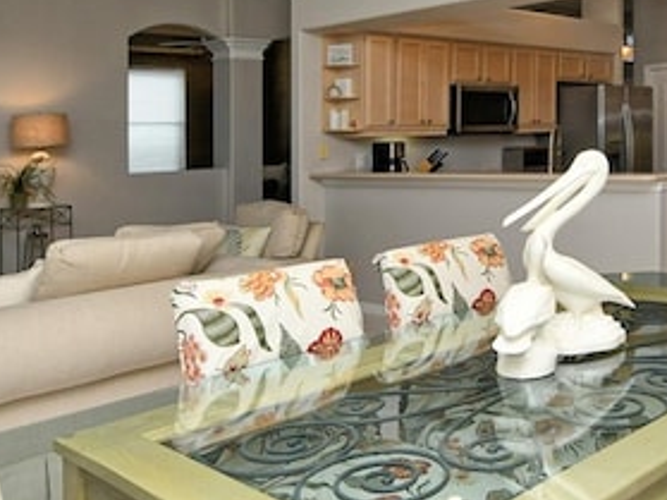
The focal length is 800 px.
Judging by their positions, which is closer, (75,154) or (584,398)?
(584,398)

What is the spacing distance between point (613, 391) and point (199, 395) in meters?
0.83

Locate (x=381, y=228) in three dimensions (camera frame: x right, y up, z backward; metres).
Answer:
(0.36, 0.16, -5.72)

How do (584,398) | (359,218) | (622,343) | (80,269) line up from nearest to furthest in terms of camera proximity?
1. (584,398)
2. (622,343)
3. (80,269)
4. (359,218)

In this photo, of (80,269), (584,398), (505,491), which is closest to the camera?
(505,491)

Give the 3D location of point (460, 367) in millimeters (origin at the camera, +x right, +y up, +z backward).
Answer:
(286, -258, -1788)

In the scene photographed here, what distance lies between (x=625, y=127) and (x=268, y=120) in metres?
4.78

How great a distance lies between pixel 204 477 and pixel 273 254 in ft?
12.9

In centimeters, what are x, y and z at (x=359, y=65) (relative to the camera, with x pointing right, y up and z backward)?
(20, 137, -592)

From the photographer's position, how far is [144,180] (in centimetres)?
734

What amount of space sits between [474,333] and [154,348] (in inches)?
49.9

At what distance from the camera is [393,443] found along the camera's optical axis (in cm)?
138

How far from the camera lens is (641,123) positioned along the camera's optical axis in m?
6.31

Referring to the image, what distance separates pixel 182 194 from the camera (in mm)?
7549

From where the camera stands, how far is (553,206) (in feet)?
5.62

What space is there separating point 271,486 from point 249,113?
21.9 feet

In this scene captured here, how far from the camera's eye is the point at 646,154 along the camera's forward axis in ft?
20.9

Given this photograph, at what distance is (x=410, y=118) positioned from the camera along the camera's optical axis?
244 inches

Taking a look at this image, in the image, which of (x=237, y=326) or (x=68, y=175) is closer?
(x=237, y=326)

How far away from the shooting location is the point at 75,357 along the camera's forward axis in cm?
272

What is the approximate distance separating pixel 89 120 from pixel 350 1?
267 cm

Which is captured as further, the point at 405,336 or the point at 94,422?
the point at 405,336

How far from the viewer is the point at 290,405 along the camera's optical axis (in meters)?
1.62
